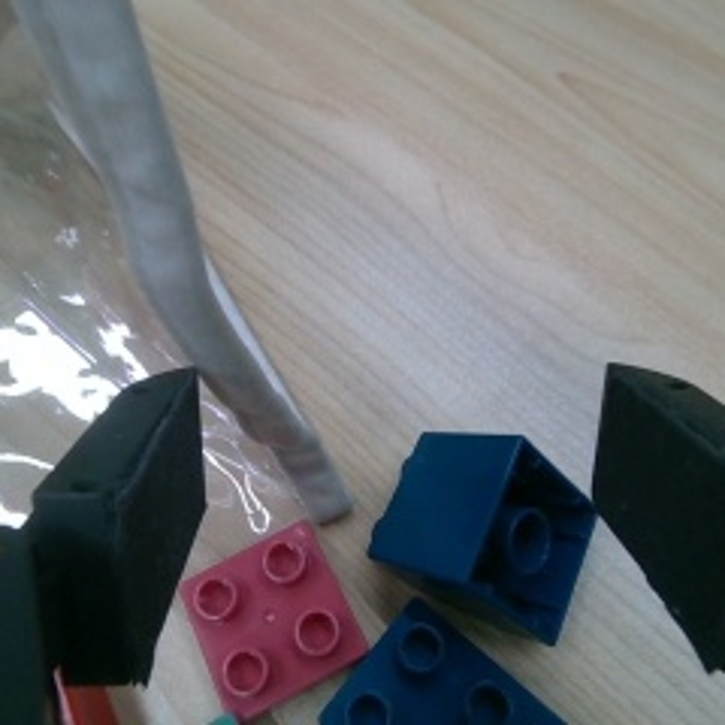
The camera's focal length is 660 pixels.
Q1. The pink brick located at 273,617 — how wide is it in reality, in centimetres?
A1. Approximately 3.1 cm.

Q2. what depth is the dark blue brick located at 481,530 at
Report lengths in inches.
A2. Roughly 4.8 in from the viewpoint.

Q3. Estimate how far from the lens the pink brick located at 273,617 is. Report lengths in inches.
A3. Around 5.4 in.

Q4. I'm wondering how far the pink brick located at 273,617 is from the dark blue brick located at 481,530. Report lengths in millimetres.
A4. About 49 mm, straight-line.

